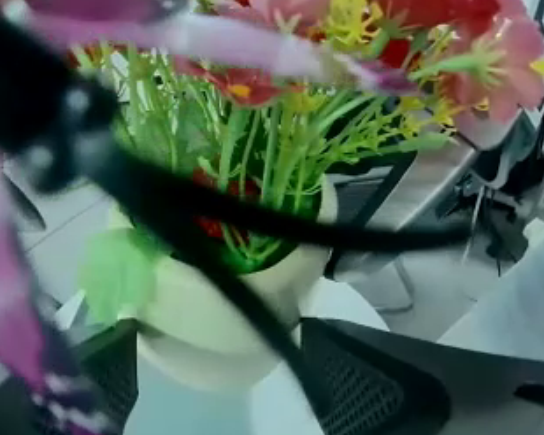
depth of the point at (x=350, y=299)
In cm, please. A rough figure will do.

The depth is 35 cm.

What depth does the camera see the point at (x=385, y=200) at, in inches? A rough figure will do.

Approximately 5 in.

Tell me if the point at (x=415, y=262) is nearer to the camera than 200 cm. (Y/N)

Y

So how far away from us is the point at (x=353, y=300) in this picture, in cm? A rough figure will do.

It's about 34 cm away.

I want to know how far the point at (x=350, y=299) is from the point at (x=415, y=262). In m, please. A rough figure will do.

About 1.03 m apart.

